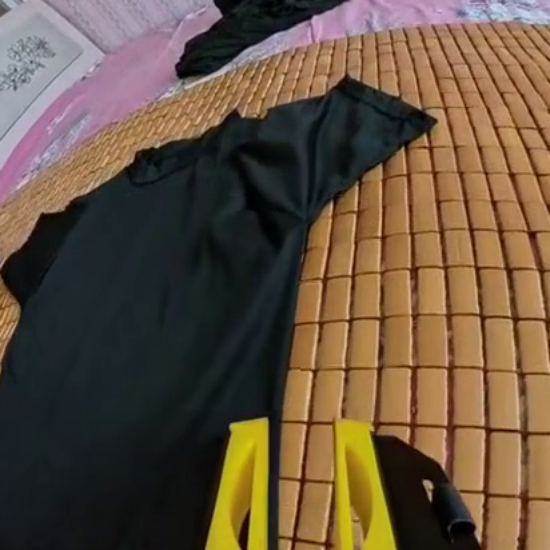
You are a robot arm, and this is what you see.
Distance from camera: which is greater, pixel (298, 134) or pixel (539, 323)? -> pixel (298, 134)
the camera and pixel (122, 254) more than 10 in apart? Return a boolean. -> true
Which is closer: pixel (370, 463), pixel (59, 138)? -> pixel (370, 463)
What's the camera's distance to pixel (397, 363)? Use inches. -> 8.7 in
